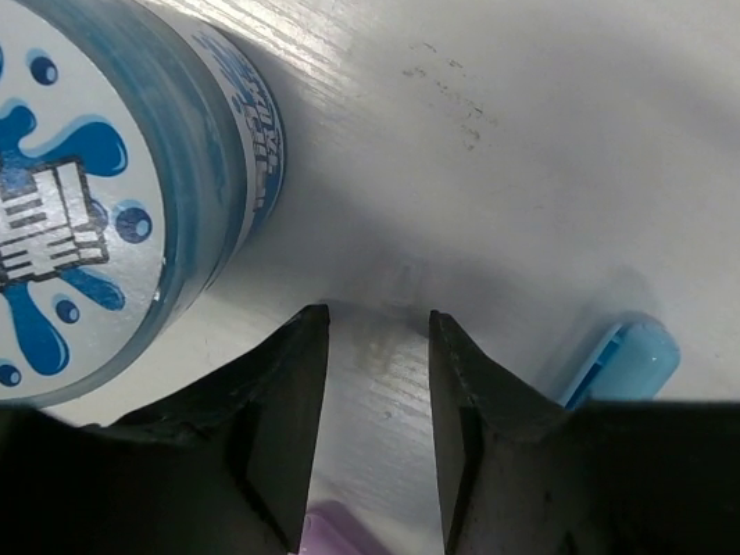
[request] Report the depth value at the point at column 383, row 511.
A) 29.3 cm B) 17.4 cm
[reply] B
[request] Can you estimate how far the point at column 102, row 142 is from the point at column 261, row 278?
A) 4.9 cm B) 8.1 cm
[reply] B
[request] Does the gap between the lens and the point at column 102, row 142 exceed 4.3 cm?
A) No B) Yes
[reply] B
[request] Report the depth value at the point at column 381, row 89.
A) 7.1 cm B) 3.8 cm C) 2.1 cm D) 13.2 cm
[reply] D
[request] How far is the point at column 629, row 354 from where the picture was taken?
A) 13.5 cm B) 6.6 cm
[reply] A
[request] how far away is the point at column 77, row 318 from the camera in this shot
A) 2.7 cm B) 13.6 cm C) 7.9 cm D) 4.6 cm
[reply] C
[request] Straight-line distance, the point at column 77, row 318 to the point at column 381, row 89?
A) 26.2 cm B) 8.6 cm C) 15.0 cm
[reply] B
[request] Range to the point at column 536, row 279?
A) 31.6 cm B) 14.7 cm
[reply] B
